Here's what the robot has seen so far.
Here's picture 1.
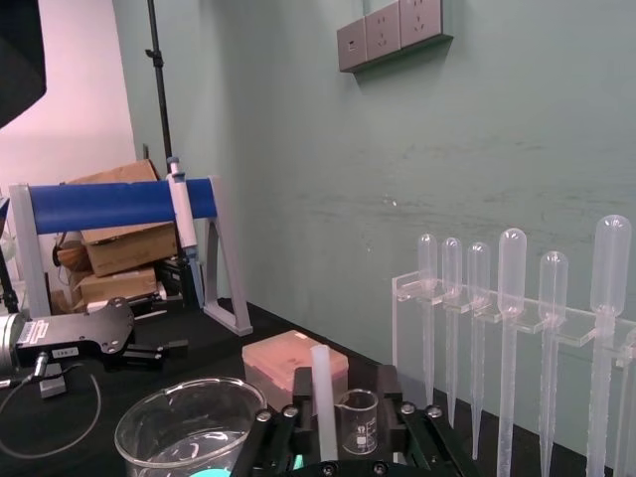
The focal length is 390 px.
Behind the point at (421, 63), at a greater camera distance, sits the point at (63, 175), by 1.54 meters.
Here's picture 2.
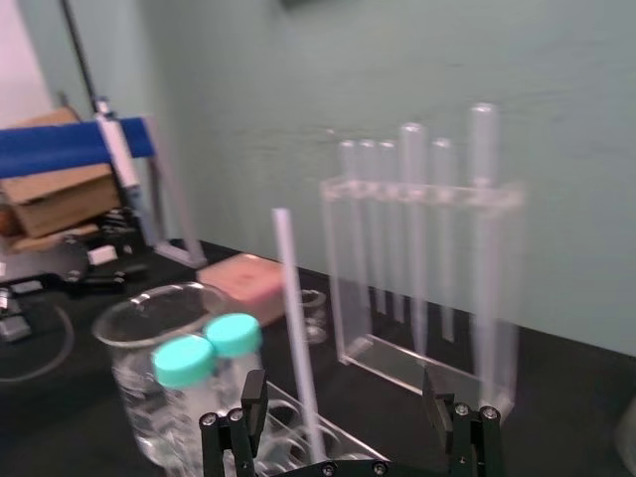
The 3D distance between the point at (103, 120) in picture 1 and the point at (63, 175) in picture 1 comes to 0.40 meters.
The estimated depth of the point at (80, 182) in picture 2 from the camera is 1.70 meters.
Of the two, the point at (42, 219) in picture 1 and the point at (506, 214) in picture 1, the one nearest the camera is the point at (42, 219) in picture 1.
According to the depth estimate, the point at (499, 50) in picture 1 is 0.61 meters from the camera.
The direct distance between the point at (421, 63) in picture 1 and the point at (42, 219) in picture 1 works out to 0.67 meters.
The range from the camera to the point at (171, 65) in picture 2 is 1.21 meters.
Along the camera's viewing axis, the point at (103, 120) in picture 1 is 2.34 meters out.
